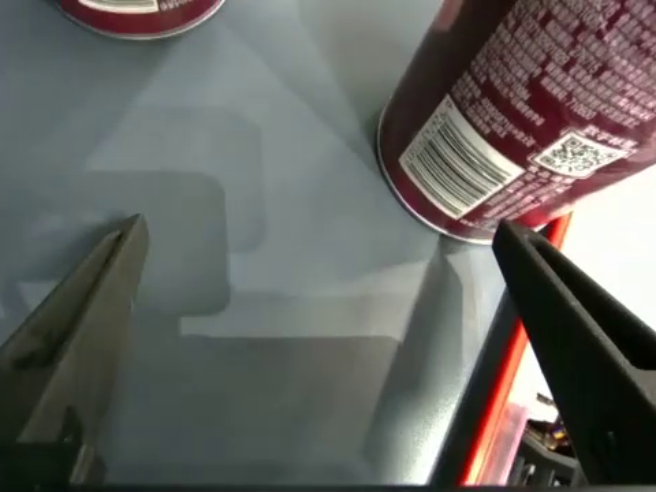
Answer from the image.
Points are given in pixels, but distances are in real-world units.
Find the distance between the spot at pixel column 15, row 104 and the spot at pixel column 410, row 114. Straight line: 12.4 cm.
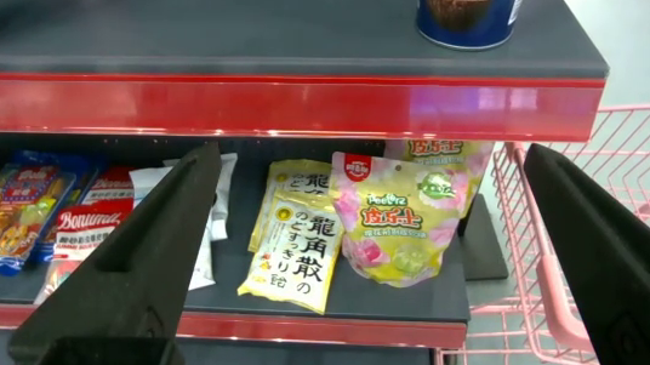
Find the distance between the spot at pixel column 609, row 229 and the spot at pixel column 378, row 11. Straight line: 24.3 cm.
